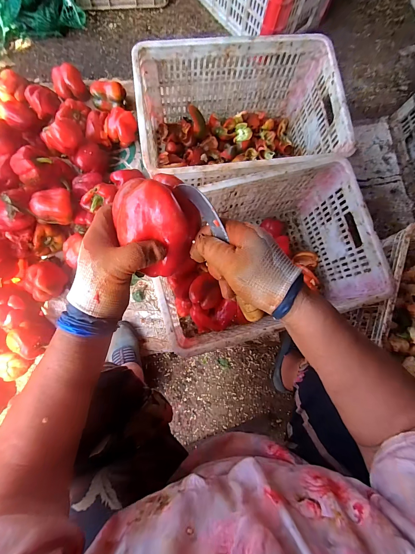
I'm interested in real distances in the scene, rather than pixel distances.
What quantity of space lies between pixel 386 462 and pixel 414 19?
5.224 feet

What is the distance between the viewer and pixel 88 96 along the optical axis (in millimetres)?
890

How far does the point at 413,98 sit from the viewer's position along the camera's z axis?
0.894m

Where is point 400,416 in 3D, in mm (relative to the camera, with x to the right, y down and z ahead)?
(192, 139, 265)

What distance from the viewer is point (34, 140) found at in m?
0.839

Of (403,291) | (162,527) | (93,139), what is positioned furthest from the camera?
(93,139)

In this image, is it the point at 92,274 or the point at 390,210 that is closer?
the point at 92,274

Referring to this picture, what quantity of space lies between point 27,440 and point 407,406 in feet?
1.200

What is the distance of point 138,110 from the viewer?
0.617 meters

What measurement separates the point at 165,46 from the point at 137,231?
2.124 ft

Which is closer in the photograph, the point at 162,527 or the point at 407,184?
the point at 162,527

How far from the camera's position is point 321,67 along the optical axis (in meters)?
0.723

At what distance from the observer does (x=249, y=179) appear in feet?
2.019

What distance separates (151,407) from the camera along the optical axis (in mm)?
396

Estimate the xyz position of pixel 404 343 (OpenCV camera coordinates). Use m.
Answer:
(0.458, 0.156, 0.621)

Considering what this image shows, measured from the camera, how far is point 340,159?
62.5cm

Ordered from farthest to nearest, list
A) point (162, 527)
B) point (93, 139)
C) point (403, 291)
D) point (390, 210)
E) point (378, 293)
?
point (390, 210)
point (93, 139)
point (403, 291)
point (378, 293)
point (162, 527)

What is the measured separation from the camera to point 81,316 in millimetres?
275

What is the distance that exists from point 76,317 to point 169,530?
20.7 cm

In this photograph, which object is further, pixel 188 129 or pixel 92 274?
pixel 188 129

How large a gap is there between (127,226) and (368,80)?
123.6 cm

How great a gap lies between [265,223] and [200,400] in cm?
58.4

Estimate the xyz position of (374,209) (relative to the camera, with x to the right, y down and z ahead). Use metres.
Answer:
(0.594, -0.239, 0.949)
